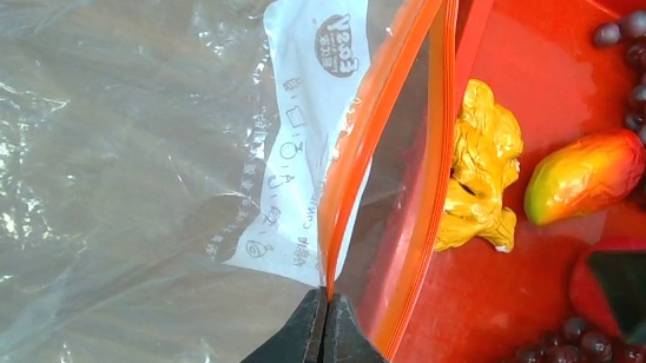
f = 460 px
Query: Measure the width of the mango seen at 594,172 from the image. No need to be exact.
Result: 5 cm
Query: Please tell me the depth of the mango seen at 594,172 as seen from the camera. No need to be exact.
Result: 33 cm
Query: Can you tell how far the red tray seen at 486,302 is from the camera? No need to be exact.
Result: 36 cm
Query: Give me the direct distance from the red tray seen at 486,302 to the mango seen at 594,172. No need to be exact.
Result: 13 cm
